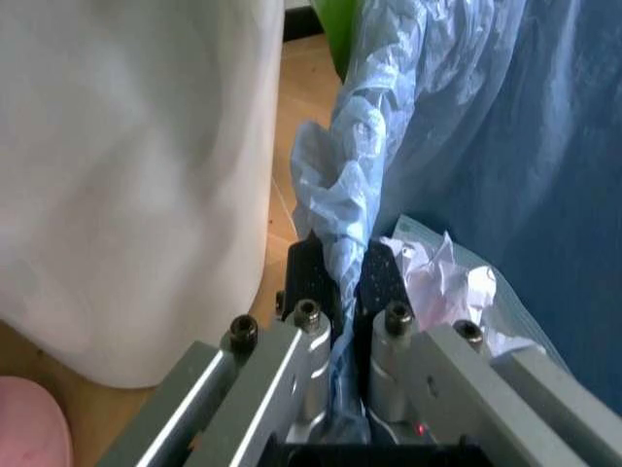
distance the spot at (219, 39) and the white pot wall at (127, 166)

8.2 centimeters

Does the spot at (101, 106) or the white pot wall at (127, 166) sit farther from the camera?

It's the white pot wall at (127, 166).

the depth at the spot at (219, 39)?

Roughly 19.2 centimeters.

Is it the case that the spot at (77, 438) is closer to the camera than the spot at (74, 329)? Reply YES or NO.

NO

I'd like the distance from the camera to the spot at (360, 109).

Its depth is about 12.4 centimeters.

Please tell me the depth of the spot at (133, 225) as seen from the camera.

Maybe 22.6 centimeters.

